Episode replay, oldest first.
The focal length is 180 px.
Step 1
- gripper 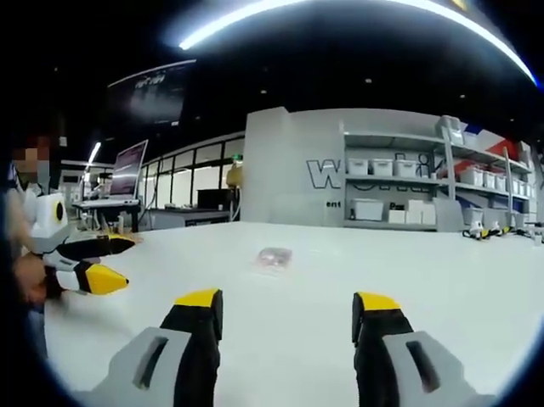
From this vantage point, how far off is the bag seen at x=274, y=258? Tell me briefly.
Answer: 1.2 feet from the camera.
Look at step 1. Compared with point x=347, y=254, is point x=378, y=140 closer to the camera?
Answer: No.
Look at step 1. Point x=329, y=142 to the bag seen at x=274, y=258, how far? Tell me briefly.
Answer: About 12.5 feet apart.
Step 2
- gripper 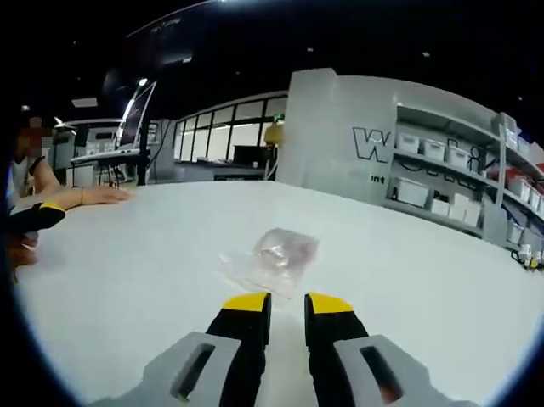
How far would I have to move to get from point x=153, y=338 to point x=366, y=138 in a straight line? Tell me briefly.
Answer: approx 12.4 feet
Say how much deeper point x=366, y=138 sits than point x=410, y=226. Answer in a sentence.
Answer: Point x=366, y=138 sits 8.5 feet further back.
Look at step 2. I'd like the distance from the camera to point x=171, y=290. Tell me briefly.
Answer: Approximately 0.4 feet.
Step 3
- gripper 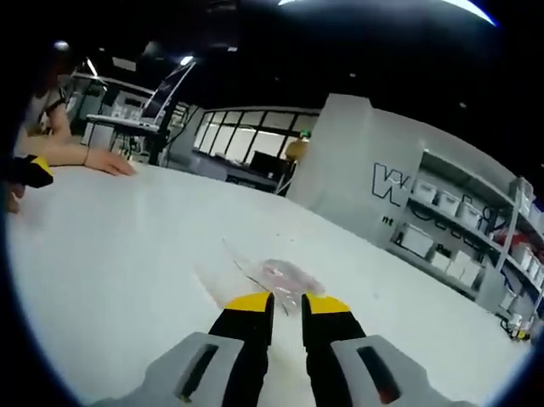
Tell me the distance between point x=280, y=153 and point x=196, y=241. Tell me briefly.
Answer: About 14.3 feet, straight-line.
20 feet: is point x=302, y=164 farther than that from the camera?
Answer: No.
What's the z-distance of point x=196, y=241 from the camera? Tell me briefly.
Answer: 0.7 feet or so.
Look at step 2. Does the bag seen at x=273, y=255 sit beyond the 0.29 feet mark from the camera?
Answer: Yes.
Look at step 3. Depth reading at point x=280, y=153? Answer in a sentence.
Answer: It's 14.2 feet away.
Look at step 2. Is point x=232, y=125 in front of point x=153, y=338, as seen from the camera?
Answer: No.
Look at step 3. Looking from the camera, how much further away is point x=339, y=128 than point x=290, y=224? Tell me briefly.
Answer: Around 9.9 feet deeper.
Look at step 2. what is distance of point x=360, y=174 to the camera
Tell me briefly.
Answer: 10.1 feet, roughly.
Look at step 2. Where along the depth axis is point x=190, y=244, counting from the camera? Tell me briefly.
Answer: Roughly 0.7 feet.
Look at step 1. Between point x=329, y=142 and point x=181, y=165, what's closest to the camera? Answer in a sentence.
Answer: It looks like point x=329, y=142 is nearer.
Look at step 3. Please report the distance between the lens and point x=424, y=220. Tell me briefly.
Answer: Roughly 8.5 feet.
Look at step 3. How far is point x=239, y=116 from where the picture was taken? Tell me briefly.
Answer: Around 16.3 feet.
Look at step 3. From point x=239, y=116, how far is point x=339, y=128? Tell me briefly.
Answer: Looks like 10.4 feet.
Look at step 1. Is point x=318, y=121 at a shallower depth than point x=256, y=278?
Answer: No.
